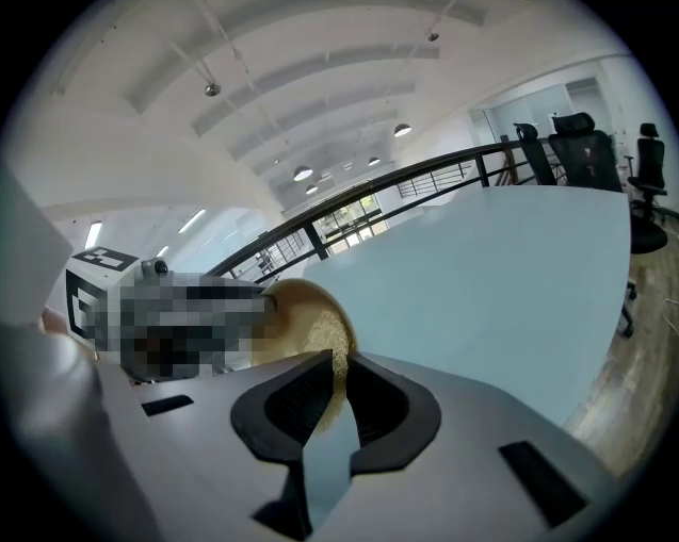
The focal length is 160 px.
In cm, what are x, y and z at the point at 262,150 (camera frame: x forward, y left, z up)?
(379.2, 221.5, 349.9)

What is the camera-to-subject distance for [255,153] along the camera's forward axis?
3762 mm

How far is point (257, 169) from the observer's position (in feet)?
14.290

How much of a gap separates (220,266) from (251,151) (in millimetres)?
4636

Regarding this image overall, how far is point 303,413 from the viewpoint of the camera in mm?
71

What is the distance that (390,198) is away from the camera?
23.591ft

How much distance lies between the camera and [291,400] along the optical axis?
65 mm

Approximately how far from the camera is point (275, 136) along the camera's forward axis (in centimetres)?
353.4

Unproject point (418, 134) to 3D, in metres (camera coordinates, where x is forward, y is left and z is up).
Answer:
(4.384, -2.779, 4.844)

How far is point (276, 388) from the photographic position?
61 mm

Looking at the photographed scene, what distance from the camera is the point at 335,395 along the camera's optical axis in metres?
0.097

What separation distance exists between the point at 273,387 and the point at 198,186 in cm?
411.2

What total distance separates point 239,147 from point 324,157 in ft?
9.491

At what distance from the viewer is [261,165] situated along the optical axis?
4297 millimetres

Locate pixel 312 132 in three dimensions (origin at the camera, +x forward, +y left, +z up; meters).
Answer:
(3.947, 0.795, 4.158)
